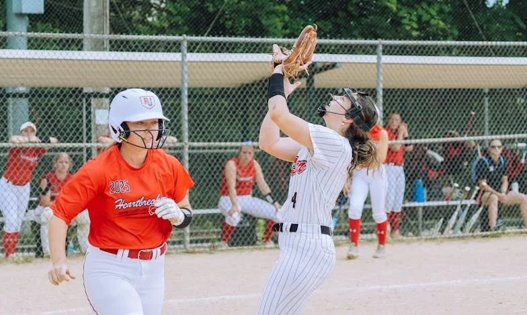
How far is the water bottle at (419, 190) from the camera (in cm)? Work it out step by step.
Edges: (419, 179), (419, 202)
Real size ~ 35.8 cm
Size in pixels = 202 - 179 = 23 px
Focal length ~ 1470 px
Distance = focal length * real size / size in pixels = 1470 * 35.8 / 23 = 2288.1 cm
